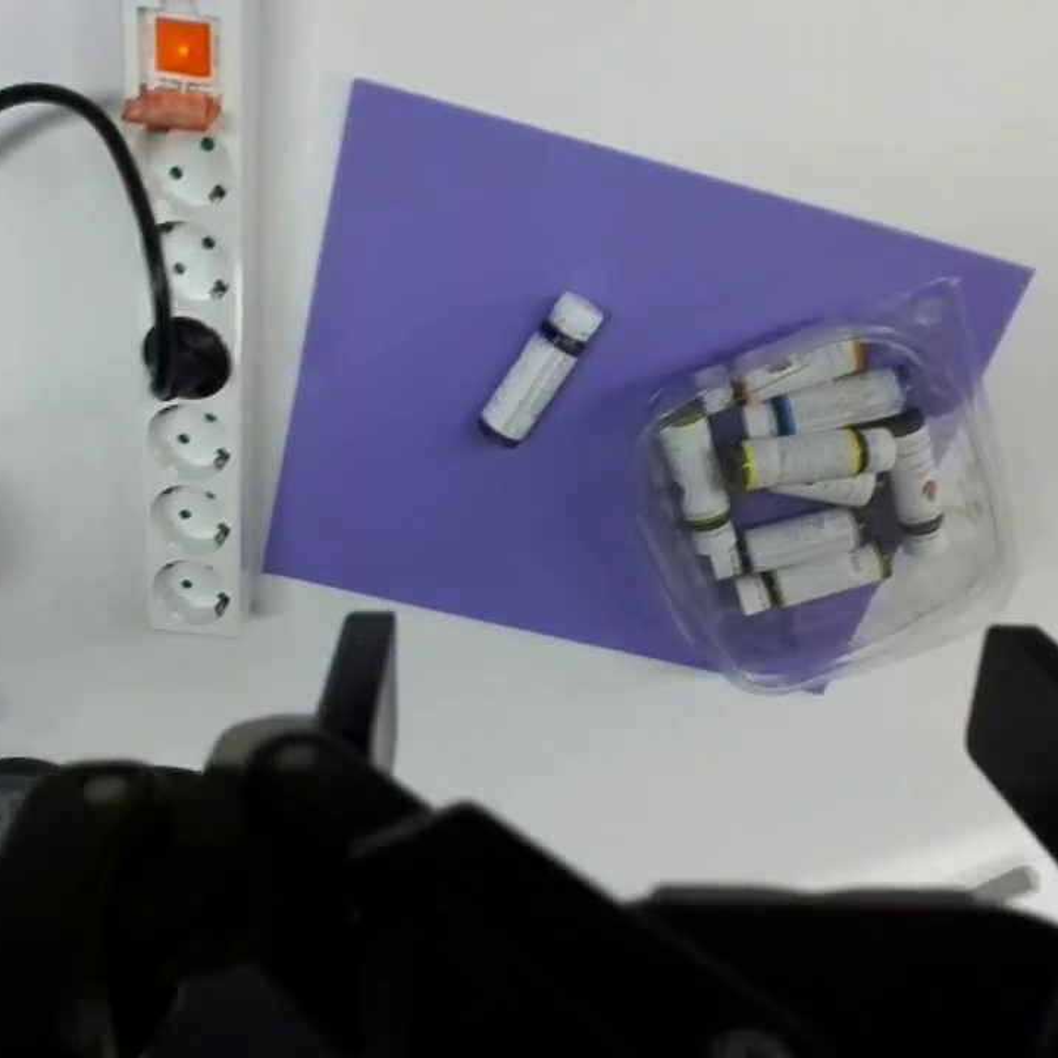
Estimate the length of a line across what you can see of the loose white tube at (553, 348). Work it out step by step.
Physical span ≈ 7.8 cm
Edges: (495, 437), (586, 300)
Span in the image = √((586 − 495)² + (437 − 300)²) = 164 px
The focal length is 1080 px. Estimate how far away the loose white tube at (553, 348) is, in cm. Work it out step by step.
Distance = focal length × physical span / span in the image = 1080 × 7.8 / 164 = 51.4 cm
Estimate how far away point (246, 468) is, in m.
0.539
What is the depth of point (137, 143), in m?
0.446
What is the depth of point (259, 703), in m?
0.634
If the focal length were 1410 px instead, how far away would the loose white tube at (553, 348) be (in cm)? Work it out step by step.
Distance = focal length × physical span / span in the image = 1410 × 7.8 / 164 = 67.1 cm
